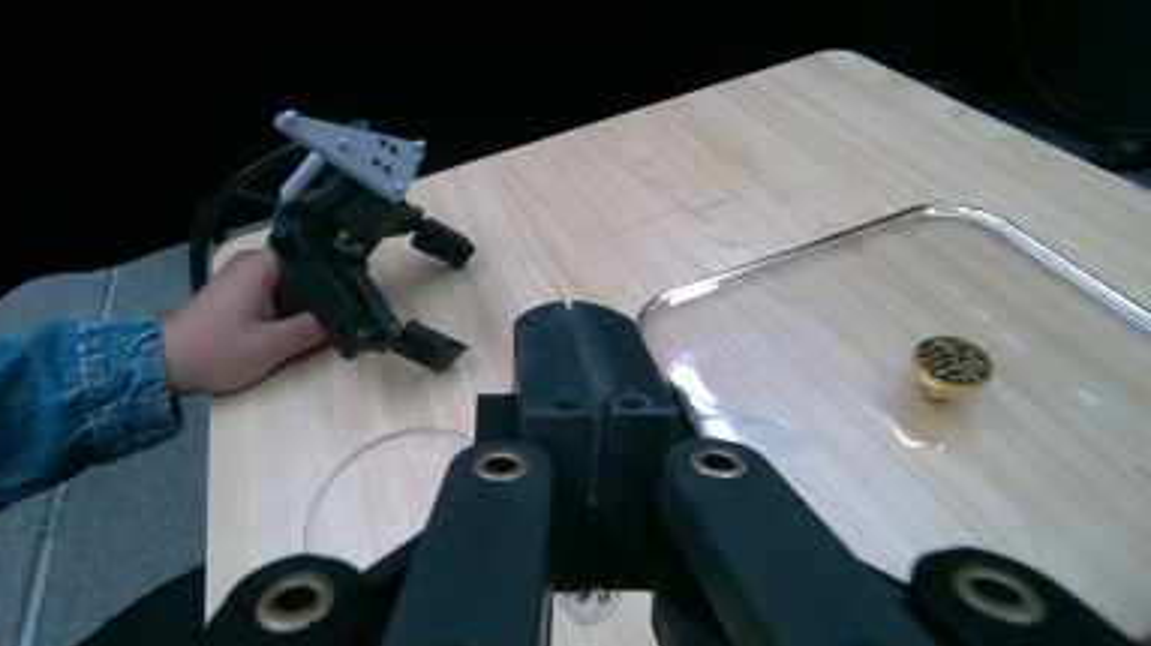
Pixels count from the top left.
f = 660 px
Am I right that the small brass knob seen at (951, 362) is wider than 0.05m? No
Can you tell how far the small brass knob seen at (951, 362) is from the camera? 12.2in
